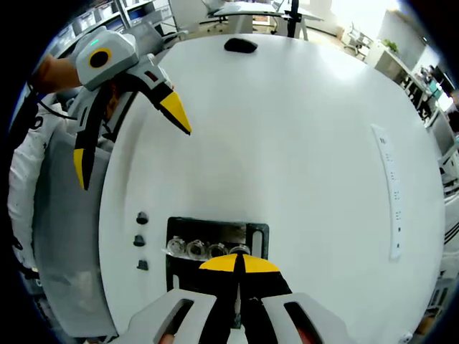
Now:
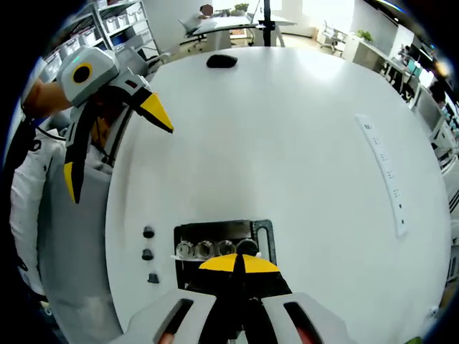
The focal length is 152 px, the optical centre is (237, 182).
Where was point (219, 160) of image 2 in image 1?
[223, 153]
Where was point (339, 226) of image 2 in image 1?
[336, 240]
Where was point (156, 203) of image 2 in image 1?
[153, 189]
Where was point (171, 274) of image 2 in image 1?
[161, 265]
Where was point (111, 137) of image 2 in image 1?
[119, 111]
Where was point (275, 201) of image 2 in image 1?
[276, 205]
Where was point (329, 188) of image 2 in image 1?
[334, 199]
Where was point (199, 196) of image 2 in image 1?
[198, 189]
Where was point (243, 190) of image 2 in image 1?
[245, 189]
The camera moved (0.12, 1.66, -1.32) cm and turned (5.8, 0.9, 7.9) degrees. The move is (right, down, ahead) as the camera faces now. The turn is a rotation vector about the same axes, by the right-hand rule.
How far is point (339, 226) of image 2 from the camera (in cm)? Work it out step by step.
Same point in image 1: (336, 240)
Lens distortion: too large to triangulate
Depth ≈ 18.3 cm
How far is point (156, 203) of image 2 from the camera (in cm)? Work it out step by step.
Same point in image 1: (153, 189)
Lens distortion: too large to triangulate
Depth ≈ 21.8 cm
